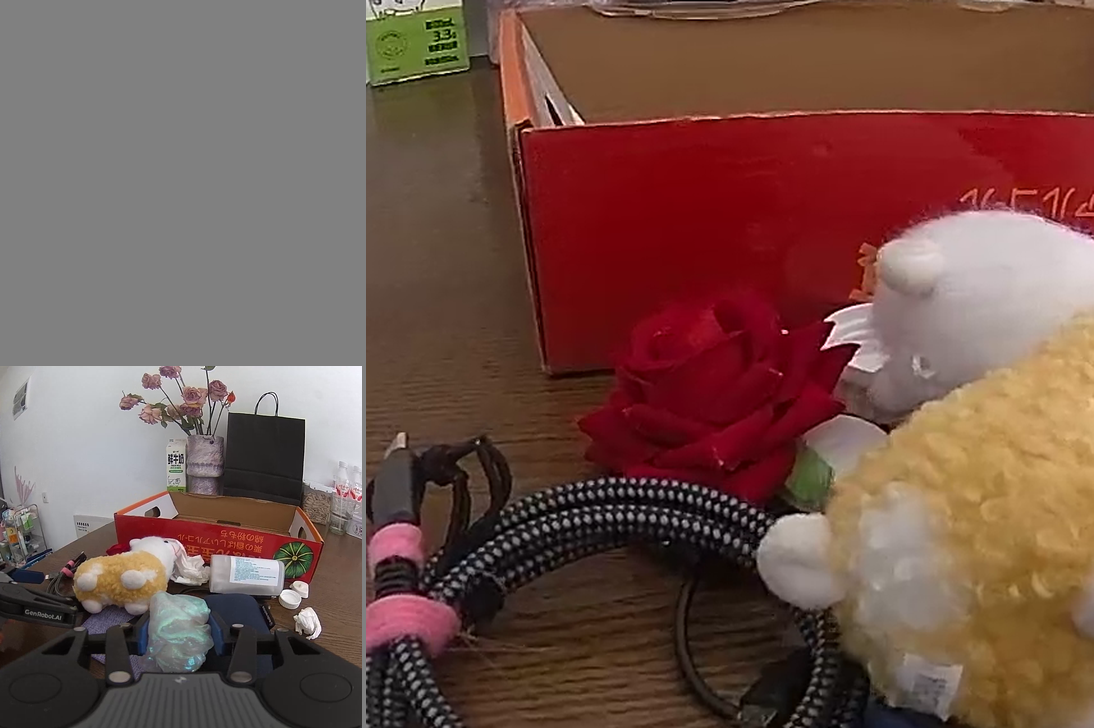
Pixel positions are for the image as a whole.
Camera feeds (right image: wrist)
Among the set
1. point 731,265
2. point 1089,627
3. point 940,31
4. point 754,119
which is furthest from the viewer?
point 940,31

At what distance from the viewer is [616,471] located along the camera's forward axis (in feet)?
0.675

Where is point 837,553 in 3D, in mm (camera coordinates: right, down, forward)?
(16, 26, 133)

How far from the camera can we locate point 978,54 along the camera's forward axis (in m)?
0.473

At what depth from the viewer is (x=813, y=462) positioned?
0.199m

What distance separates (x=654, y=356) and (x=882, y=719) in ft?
0.331

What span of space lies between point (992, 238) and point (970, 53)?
31.9cm

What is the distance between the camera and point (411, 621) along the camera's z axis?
155 millimetres

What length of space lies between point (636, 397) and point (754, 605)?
0.051m

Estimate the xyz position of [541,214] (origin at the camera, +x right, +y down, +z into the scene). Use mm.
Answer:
(-46, -38, 235)

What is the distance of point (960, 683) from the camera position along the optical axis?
0.121 m

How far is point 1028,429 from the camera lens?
5.05 inches

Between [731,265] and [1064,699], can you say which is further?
[731,265]

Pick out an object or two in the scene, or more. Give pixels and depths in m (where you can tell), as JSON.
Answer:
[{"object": "pink strap", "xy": [405, 624], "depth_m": 0.155}, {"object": "red fabric rose", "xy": [710, 405], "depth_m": 0.201}, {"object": "coiled braided cable", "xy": [565, 687]}]

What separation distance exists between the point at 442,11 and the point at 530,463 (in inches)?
19.60

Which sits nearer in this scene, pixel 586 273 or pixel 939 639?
pixel 939 639

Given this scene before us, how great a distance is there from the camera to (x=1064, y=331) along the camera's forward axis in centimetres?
15.4

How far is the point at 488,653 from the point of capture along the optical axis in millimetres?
174
